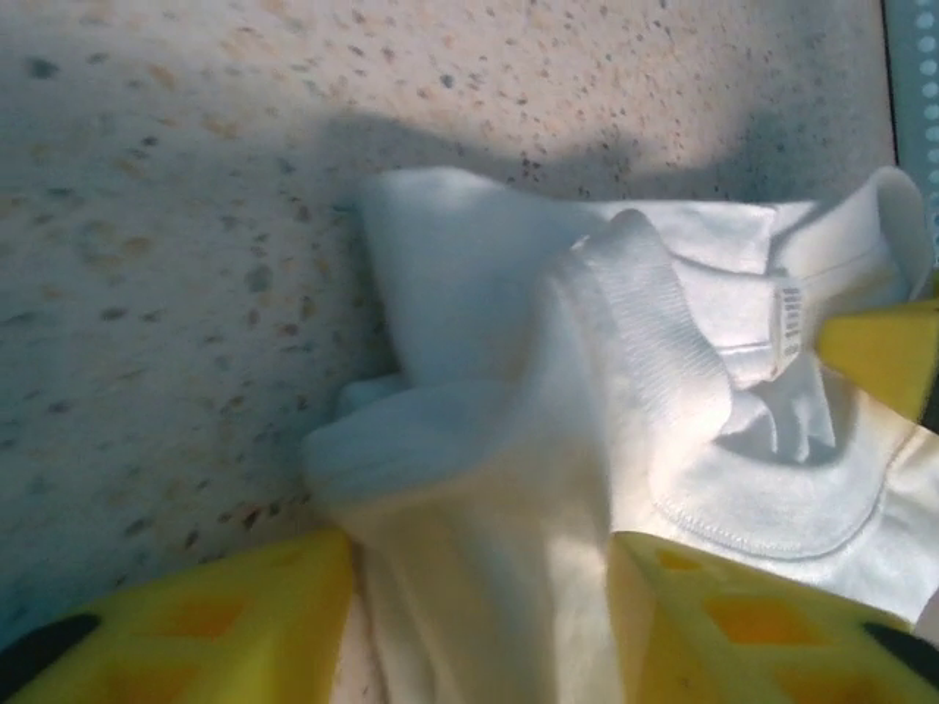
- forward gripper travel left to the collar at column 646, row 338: 4 centimeters
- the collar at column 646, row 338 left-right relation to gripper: Right
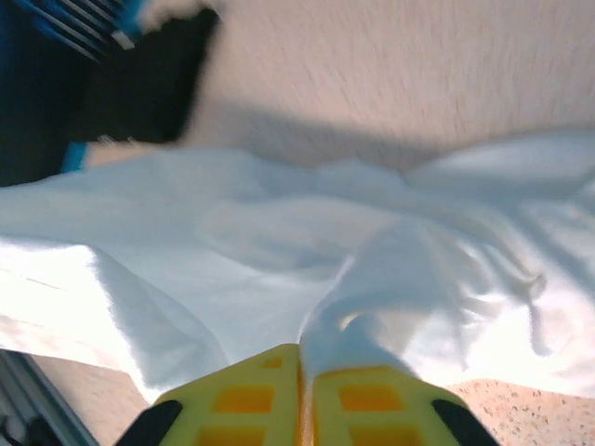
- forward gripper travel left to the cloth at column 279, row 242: 22 centimeters
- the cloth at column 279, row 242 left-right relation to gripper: Left
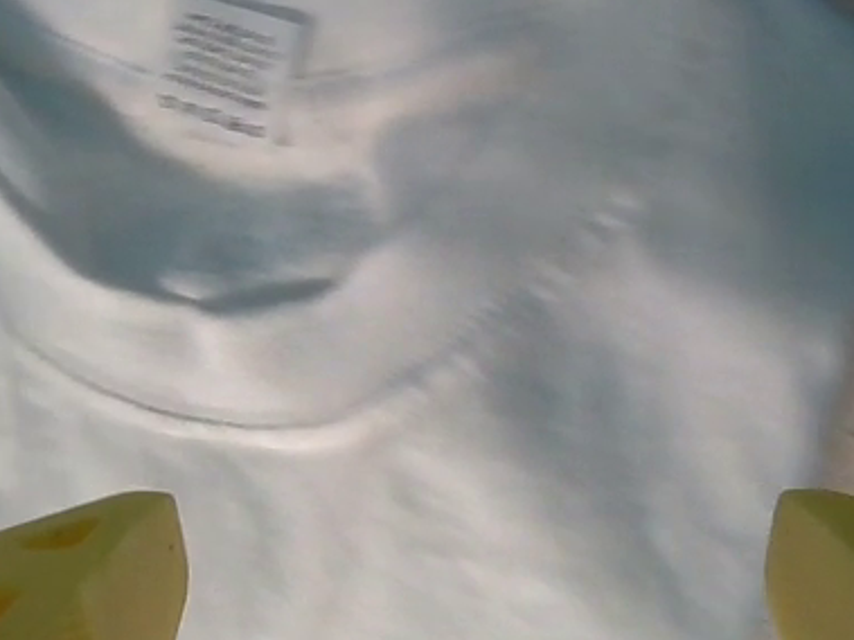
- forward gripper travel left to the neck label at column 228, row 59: 10 centimeters
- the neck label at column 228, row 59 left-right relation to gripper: Left
